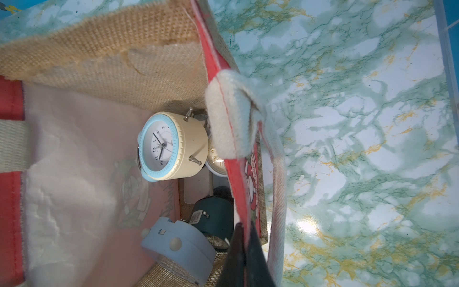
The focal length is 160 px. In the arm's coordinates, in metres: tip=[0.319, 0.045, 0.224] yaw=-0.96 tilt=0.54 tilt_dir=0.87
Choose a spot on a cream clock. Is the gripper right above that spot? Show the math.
Cream clock: at (161, 146)
Going straight down, the gripper lands at: (252, 176)
Error right in the image ≈ -0.106 m
Error up in the image ≈ 0.050 m
Image right, in the arm's axes = (cos(yaw), sin(yaw)) = (cos(-0.96), sin(-0.96)) = (0.574, -0.819)
Image up, in the arm's axes = (-sin(yaw), cos(yaw)) = (0.819, 0.574)
Move = error right × image right + error up × image up = -0.106 × (0.574, -0.819) + 0.050 × (0.819, 0.574) = (-0.020, 0.116) m
New position = tip + move = (0.319, 0.045) + (-0.020, 0.116) = (0.299, 0.161) m
Length of the move = √((-0.020)² + 0.116²) = 0.118 m
Lined up (within 0.02 m)? 0.118 ≥ 0.02, so no
